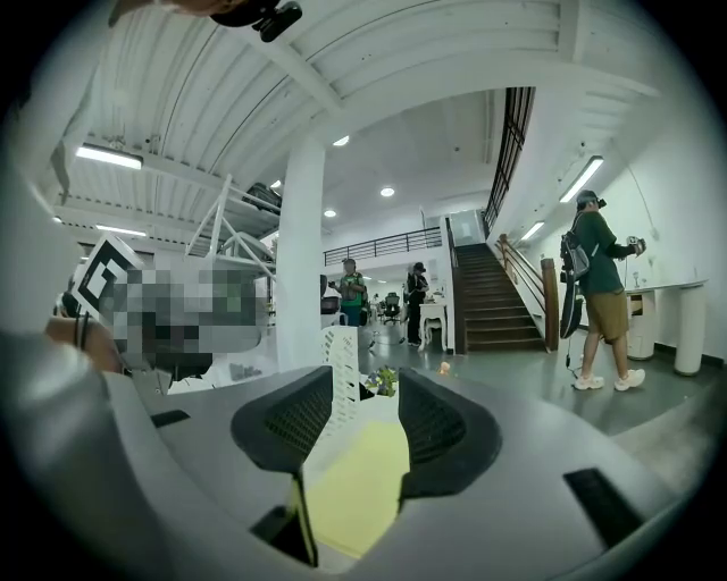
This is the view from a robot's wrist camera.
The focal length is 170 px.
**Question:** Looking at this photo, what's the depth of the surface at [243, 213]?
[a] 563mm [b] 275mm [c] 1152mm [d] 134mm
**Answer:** c

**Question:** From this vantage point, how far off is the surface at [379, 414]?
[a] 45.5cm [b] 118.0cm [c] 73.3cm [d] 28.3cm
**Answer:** a

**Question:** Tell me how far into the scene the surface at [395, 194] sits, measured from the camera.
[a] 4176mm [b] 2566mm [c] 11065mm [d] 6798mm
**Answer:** d

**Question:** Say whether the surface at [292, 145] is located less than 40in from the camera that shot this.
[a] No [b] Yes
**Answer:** a

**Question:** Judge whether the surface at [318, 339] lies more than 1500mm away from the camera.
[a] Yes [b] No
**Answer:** b

